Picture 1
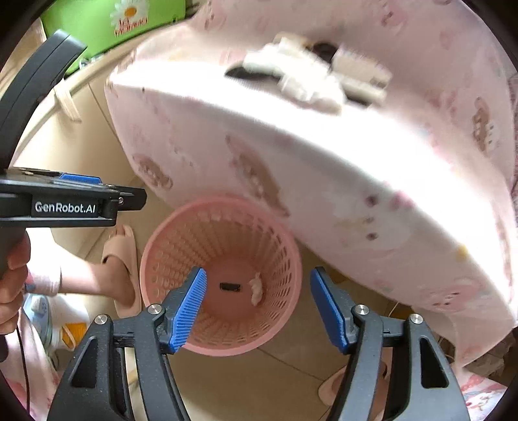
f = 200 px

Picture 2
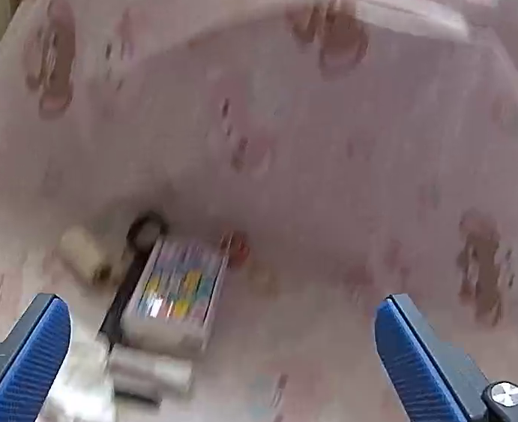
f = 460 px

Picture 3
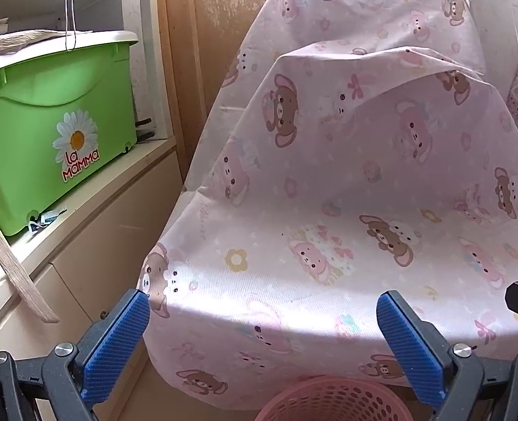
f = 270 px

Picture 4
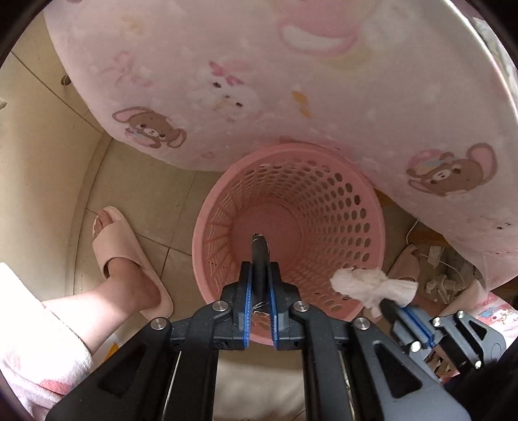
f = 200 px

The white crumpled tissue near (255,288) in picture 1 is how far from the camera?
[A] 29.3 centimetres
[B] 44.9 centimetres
B
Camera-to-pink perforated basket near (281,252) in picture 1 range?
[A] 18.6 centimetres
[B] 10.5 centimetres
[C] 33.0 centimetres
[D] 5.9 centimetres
C
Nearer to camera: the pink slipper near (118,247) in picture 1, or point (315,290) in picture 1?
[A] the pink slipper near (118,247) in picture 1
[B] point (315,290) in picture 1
B
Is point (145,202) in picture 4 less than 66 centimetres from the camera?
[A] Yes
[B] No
A
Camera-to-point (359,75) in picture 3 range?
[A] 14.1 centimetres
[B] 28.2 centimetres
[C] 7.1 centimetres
B
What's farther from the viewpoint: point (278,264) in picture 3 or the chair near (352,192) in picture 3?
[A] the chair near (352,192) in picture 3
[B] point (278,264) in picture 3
A
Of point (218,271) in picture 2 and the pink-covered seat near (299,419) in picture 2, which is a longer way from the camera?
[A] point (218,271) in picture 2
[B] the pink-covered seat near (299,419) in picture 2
A
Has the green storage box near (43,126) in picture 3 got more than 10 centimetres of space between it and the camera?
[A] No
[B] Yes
B
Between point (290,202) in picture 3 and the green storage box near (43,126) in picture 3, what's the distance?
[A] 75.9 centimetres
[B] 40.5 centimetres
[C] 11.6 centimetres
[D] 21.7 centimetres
B
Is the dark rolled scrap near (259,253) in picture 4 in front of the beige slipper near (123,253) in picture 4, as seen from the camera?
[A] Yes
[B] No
A
